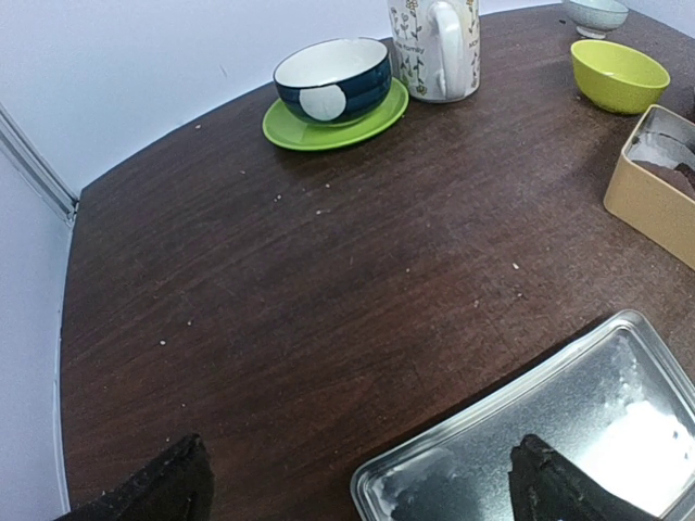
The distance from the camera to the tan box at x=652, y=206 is 192 millimeters.
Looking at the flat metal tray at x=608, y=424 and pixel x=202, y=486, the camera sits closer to pixel x=202, y=486.
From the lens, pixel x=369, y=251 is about 252 millimeters away.
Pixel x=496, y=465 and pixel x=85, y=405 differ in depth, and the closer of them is pixel x=496, y=465.
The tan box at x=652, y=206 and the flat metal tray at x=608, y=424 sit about 149 millimeters from each other.
